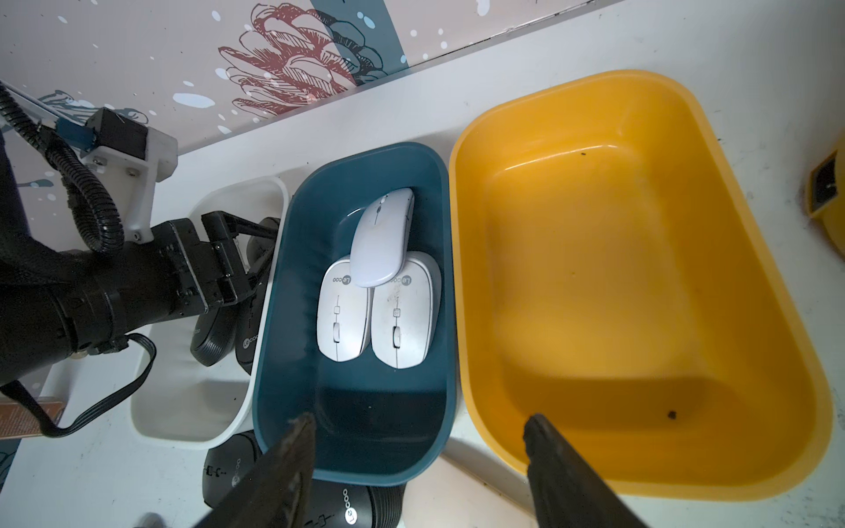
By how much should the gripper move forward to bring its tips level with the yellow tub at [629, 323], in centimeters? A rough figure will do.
around 11cm
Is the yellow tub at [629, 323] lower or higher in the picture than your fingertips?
higher
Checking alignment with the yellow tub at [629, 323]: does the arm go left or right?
right
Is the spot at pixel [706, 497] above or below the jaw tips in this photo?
below
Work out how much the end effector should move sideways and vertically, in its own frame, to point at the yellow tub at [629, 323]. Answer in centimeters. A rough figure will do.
right: 15cm / down: 5cm
